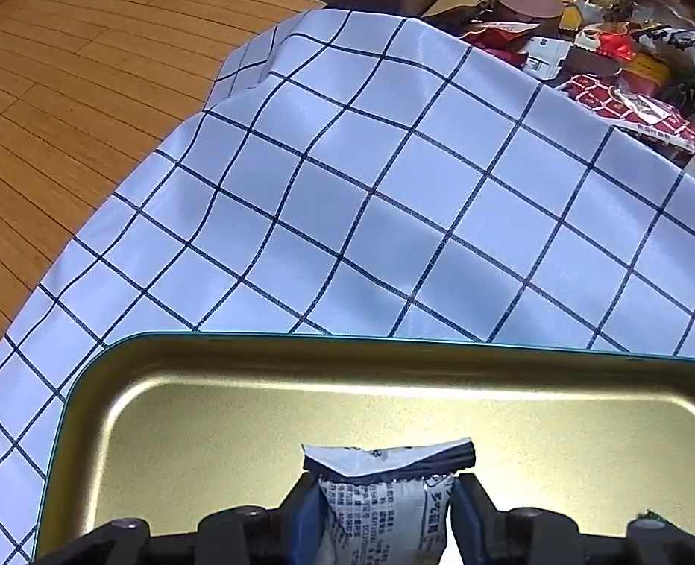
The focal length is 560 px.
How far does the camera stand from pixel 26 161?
2.665ft

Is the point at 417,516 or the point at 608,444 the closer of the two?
the point at 417,516

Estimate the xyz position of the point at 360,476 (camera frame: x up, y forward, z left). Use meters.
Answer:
(-0.047, 0.130, -0.003)

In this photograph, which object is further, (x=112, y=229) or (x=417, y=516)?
(x=112, y=229)

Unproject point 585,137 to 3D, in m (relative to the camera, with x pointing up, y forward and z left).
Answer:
(0.075, 0.253, -0.116)

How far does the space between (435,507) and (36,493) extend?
205 mm

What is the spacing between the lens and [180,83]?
883mm

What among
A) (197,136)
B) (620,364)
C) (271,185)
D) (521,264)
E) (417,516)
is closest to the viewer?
(417,516)

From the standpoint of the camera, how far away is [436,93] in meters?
0.267

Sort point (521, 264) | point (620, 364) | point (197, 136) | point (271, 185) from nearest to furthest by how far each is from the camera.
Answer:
point (620, 364)
point (521, 264)
point (271, 185)
point (197, 136)

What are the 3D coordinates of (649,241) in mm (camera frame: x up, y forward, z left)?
(24, 246, -148)

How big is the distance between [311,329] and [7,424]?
6.71 inches

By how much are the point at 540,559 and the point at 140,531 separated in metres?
0.068

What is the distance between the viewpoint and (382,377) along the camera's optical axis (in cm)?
24.5

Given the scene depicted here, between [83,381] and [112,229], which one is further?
[112,229]

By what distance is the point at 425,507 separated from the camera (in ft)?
0.433

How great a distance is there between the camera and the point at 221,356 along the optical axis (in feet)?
0.803

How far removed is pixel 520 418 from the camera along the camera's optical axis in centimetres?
23.5

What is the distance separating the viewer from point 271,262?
287 mm

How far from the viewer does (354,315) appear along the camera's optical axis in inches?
10.53

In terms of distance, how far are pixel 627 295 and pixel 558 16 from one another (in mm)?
211

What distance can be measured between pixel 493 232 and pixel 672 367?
0.339 feet

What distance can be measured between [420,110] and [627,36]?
0.188m
